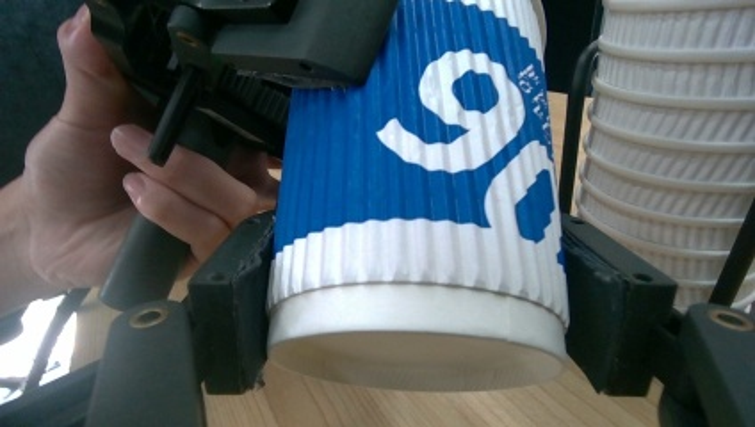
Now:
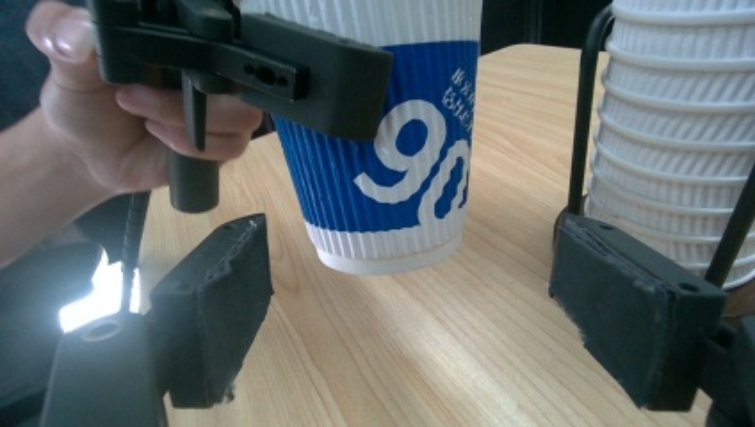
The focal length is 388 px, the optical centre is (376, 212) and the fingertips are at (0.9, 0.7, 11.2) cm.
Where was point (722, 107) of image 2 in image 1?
[717, 146]
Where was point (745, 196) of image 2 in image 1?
[742, 236]
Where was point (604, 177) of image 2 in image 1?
[592, 215]
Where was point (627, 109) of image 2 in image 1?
[617, 145]
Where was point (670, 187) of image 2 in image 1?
[663, 228]
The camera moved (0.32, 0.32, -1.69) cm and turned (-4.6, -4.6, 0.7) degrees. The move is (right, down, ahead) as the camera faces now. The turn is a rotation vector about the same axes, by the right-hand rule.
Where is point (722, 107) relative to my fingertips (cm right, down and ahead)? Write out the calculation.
Match in image 1: (717, 146)
Lens distortion: small
Without the rotation = (717, 146) rotated by (4.6, 4.6, -0.7) degrees = (783, 102)
Parallax in x = 783 - 722 = 61 px
Pixels from centre = 783 - 376 = 407 px
Depth = (focal length * move right - pixels from centre * move ahead) / parallax = (388 * 0.32 - 407 * (-1.69)) / 61 = (124.16 - (-687.83)) / 61 = 811.99 / 61 = 13.3 cm
Right of the camera = (x - centre x) * depth / focal length = (722 - 376) * 13.3 / 388 = 11.9 cm
Down from the camera = (y - centre y) * depth / focal length = (107 - 212) * 13.3 / 388 = -3.6 cm
From the fingertips = (right, down, depth) - fingertips = (11.9, -3.6, 13.3) - (0.9, 0.7, 11.2) = (11.0, -4.3, 2.1) cm
Would closing now pinch that exact spot? no
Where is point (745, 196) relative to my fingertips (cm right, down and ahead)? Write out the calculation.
Match in image 1: (742, 236)
Lens distortion: small
Without the rotation = (742, 236) rotated by (4.6, 4.6, -0.7) degrees = (805, 200)
Parallax in x = 805 - 745 = 60 px
Pixels from centre = 805 - 376 = 429 px
Depth = (focal length * move right - pixels from centre * move ahead) / parallax = (388 * 0.32 - 429 * (-1.69)) / 60 = (124.16 - (-725.01)) / 60 = 849.17 / 60 = 14.2 cm
Right of the camera = (x - centre x) * depth / focal length = (745 - 376) * 14.2 / 388 = 13.5 cm
Down from the camera = (y - centre y) * depth / focal length = (196 - 212) * 14.2 / 388 = -0.6 cm
From the fingertips = (right, down, depth) - fingertips = (13.5, -0.6, 14.2) - (0.9, 0.7, 11.2) = (12.6, -1.3, 3.0) cm
Would closing now pinch that exact spot? no
